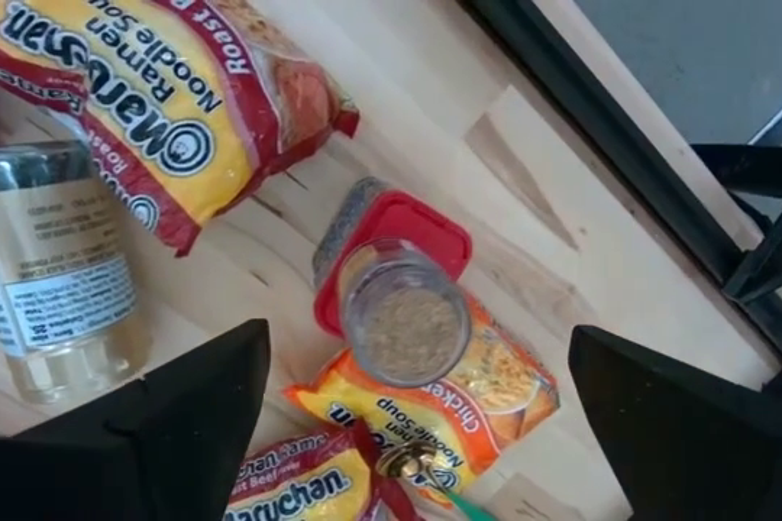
Which side of the orange ramen packet at (488,382) do I put my fingers on to slide it closer to the gripper, left or right, in the camera view?
a) right
b) left
a

Counting everything to the gripper's right as seen by the camera, is the orange ramen packet at (488,382) one of the things counted?
a) no
b) yes
b

Of the statements the orange ramen packet at (488,382) is nearer or the jar at (401,307) is nearer, regarding closeness to the lens, which one holds?
a) the orange ramen packet is nearer
b) the jar is nearer
b

